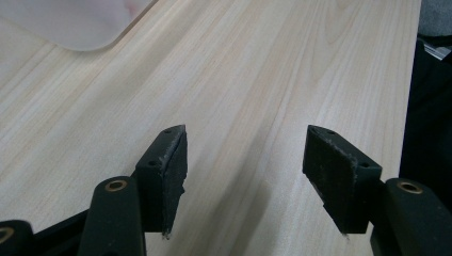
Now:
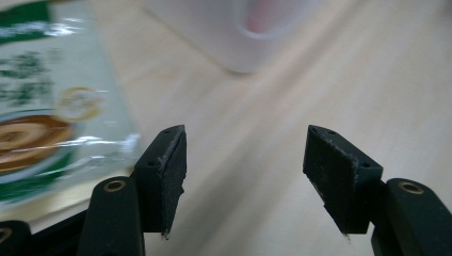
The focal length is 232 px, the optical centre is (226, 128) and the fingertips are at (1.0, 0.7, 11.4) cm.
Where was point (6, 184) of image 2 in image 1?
out of view
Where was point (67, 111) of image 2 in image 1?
out of view
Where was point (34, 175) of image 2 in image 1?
out of view
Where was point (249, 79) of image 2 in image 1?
[101, 58]
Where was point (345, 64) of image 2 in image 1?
[228, 25]
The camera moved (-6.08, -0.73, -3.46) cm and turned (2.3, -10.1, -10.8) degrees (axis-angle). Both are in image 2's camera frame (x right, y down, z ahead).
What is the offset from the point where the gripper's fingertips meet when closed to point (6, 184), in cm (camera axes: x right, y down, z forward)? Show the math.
Same point in image 1: out of view, so can't triangulate
Depth ≈ 12.8 cm
Right of the camera = (x - centre x) * depth / focal length = (6 - 226) * 12.8 / 232 = -12.1 cm
Down from the camera = (y - centre y) * depth / focal length = (184 - 128) * 12.8 / 232 = 3.1 cm
From the fingertips = (right, down, depth) - fingertips = (-12.1, 3.1, 12.8) - (1.0, 0.7, 11.4) = (-13.1, 2.4, 1.4) cm
Would the fingertips close on that exact spot? no
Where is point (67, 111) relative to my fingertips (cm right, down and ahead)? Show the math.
Same point in image 1: out of view, so can't triangulate
Depth ≈ 15.2 cm
Right of the camera = (x - centre x) * depth / focal length = (67 - 226) * 15.2 / 232 = -10.4 cm
Down from the camera = (y - centre y) * depth / focal length = (111 - 128) * 15.2 / 232 = -1.1 cm
From the fingertips = (right, down, depth) - fingertips = (-10.4, -1.1, 15.2) - (1.0, 0.7, 11.4) = (-11.4, -1.8, 3.8) cm
Would the fingertips close on that exact spot? no
